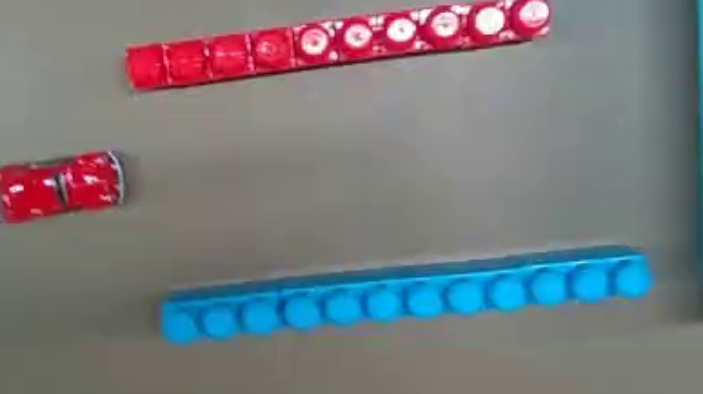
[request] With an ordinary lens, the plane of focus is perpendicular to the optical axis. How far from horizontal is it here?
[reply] approx. 9°
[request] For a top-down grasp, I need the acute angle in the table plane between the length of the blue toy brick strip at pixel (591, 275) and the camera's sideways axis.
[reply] approx. 6°
